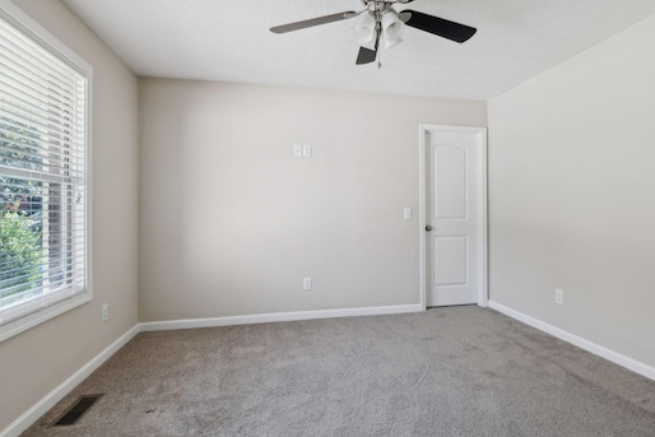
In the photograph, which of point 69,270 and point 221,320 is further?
point 221,320

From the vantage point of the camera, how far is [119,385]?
2224 mm

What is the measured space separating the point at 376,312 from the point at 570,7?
2.95m

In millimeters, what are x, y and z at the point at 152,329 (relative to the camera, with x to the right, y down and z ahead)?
(-1615, 1036, 3198)

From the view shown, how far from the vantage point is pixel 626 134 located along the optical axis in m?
2.10

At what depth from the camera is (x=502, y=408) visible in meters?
1.75

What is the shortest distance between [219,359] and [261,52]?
2394 mm

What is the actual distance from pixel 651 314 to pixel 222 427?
272 cm

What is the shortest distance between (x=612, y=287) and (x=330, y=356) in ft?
7.08

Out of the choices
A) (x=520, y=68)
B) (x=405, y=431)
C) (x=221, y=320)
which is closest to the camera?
(x=405, y=431)

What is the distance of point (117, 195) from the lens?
2810mm

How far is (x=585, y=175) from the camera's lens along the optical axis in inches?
95.0

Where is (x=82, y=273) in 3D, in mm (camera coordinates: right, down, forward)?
(-1641, 371, 2355)

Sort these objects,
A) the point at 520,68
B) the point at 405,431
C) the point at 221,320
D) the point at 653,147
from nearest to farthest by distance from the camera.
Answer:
the point at 405,431, the point at 653,147, the point at 520,68, the point at 221,320

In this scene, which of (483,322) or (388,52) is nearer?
(388,52)

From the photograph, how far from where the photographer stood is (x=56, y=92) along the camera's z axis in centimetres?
212

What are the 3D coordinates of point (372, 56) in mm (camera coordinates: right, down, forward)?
(305, -1056, 2100)

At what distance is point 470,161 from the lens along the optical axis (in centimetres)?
362

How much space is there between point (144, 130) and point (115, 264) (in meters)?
1.25

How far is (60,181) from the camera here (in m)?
2.15

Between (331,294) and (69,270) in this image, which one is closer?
(69,270)

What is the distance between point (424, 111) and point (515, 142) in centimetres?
99

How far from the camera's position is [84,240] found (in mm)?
2363
